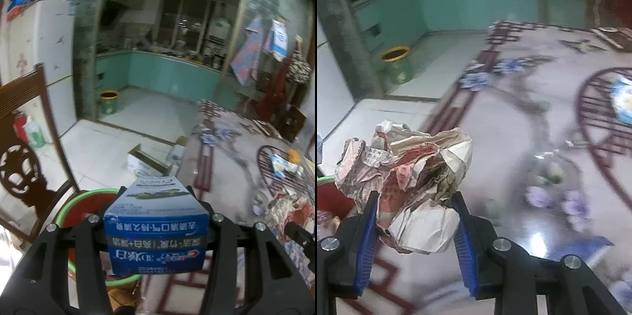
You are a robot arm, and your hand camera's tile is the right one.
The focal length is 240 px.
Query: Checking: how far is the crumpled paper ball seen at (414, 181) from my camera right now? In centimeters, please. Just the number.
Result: 11
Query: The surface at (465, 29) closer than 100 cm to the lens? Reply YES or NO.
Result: NO.
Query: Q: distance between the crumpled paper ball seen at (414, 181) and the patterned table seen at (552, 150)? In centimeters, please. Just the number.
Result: 26
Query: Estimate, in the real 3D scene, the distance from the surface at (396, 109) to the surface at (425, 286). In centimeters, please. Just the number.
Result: 164
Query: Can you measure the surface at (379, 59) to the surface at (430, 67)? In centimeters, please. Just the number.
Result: 48
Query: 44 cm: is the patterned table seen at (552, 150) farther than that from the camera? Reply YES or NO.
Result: NO.
